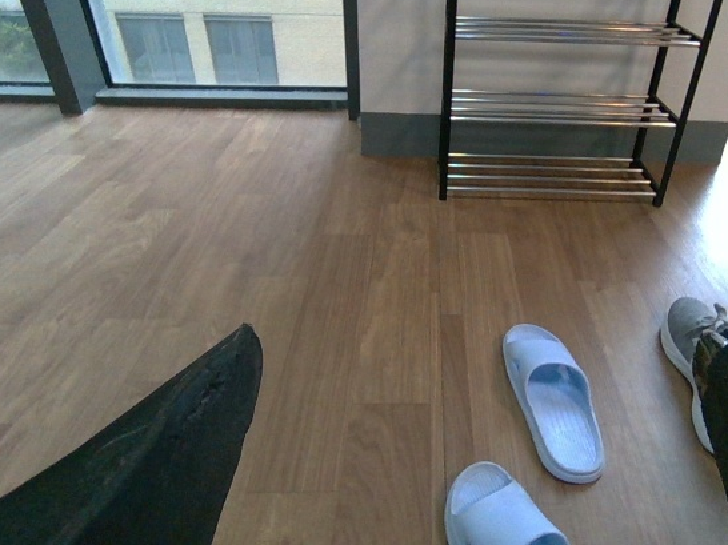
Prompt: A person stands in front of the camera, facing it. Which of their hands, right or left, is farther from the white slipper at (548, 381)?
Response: right

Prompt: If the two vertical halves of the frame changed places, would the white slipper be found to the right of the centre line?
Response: no

